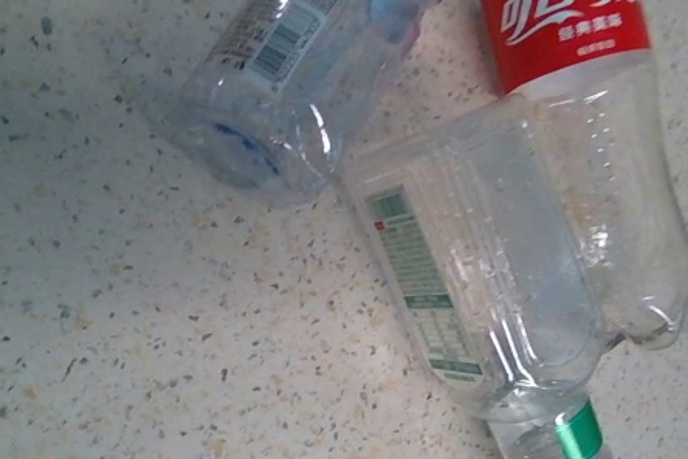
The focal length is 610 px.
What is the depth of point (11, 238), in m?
0.178
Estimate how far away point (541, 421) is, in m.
0.217
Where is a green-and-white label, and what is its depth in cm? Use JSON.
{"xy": [443, 338], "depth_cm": 21.4}
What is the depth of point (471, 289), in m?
0.198
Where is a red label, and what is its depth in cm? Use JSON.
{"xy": [564, 8], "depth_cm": 22.9}
